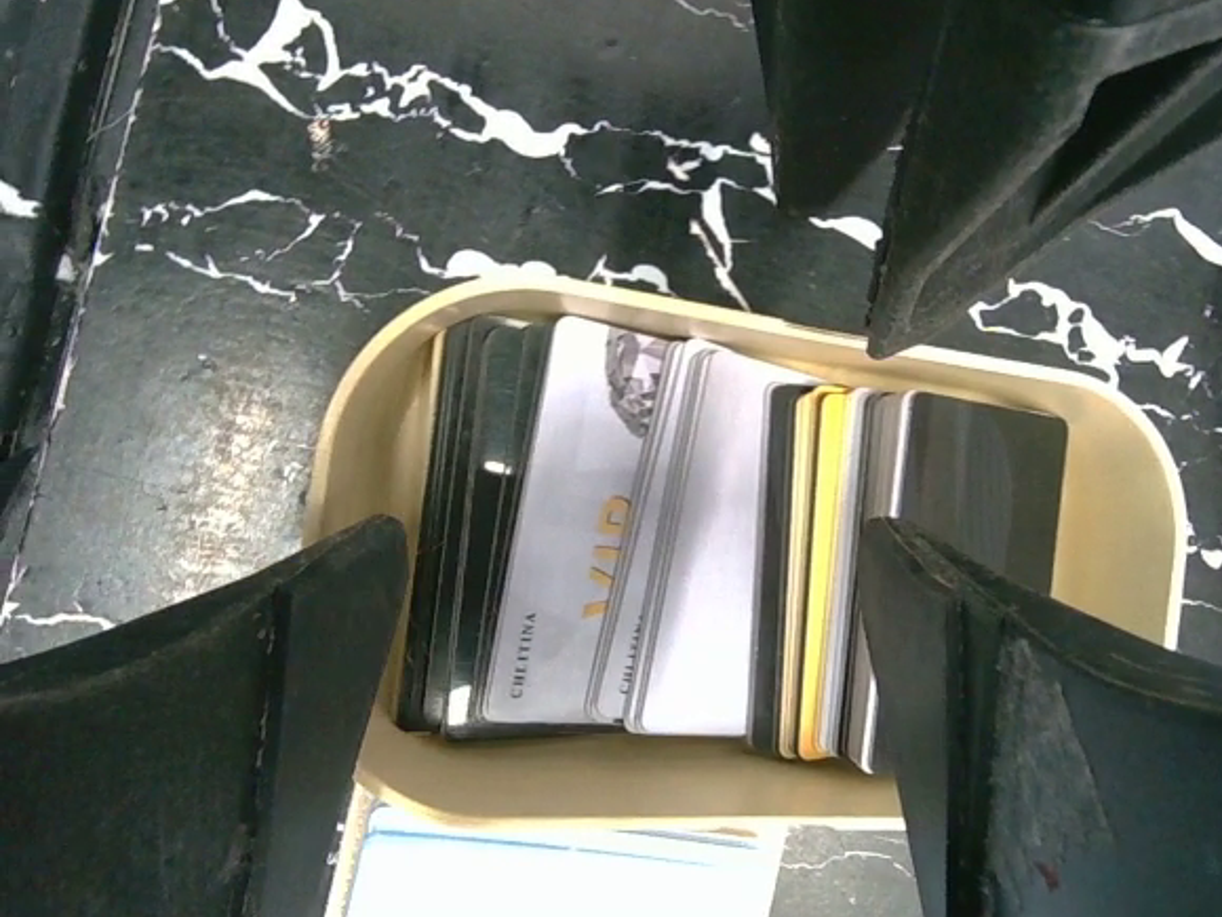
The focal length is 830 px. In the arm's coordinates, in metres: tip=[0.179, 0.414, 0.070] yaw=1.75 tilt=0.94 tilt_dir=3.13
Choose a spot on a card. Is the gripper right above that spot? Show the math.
Card: at (601, 376)
Going straight down, the gripper lands at: (599, 519)
Gap right in the picture ≈ 0.000 m
Gap up in the picture ≈ 0.030 m
Picture right, in the arm's axes = (cos(yaw), sin(yaw)) = (cos(1.75), sin(1.75)) = (-0.178, 0.984)
Picture up, in the arm's axes = (-sin(yaw), cos(yaw)) = (-0.984, -0.178)
Move = gap right * picture right + gap up * picture up = 0.000 * (-0.178, 0.984) + 0.030 * (-0.984, -0.178) = (-0.030, -0.005) m
New position = tip + move = (0.179, 0.414) + (-0.030, -0.005) = (0.149, 0.409) m
Length of the move = sqrt((-0.030)^2 + (-0.005)^2) = 0.030 m
Lined up (within 0.02 m)? 0.030 >= 0.02, so no
